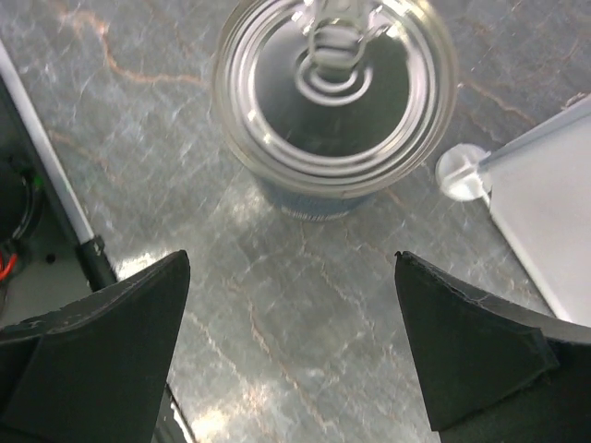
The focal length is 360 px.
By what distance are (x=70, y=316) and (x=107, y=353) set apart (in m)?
0.013

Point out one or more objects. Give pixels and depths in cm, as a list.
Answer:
- grey floor (305, 305): 22.7 cm

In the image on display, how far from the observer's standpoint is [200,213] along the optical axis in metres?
0.232

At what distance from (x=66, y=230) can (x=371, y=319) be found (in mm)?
200

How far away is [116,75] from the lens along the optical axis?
9.49 inches

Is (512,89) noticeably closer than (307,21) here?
No

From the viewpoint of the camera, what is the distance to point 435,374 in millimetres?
106

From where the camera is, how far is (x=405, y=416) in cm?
22.0

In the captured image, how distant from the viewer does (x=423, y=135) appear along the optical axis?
4.96 inches

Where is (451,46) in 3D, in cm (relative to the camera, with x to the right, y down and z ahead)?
(5.5, -6.2, 12.6)

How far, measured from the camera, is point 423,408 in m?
0.220

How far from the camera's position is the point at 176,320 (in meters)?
0.136

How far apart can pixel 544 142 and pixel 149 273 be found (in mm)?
168

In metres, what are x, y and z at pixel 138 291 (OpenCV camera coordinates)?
(-0.046, 0.020, 0.104)

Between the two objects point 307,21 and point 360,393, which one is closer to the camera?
point 307,21

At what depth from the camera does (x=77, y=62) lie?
24.2 cm

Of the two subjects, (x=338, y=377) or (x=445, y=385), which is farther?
(x=338, y=377)

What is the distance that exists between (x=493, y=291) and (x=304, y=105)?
177 millimetres
